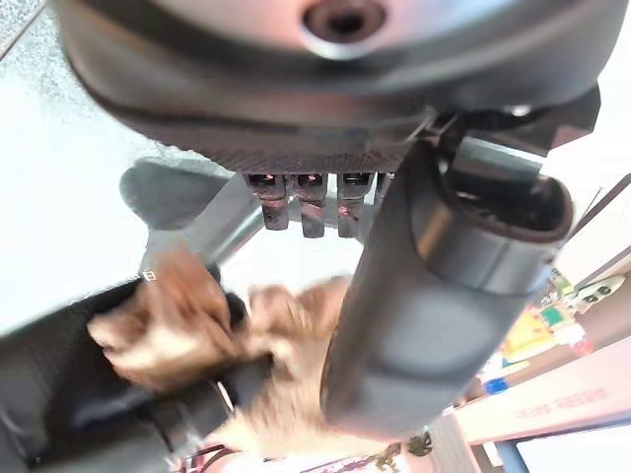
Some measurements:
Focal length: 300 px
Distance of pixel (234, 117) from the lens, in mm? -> ~57 mm
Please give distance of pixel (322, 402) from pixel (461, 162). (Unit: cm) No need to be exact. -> ~10 cm
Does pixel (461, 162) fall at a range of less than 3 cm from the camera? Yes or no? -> no
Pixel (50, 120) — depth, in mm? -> ~507 mm
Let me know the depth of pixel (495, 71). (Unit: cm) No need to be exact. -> ~5 cm
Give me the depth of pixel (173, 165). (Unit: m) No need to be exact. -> ~0.60 m
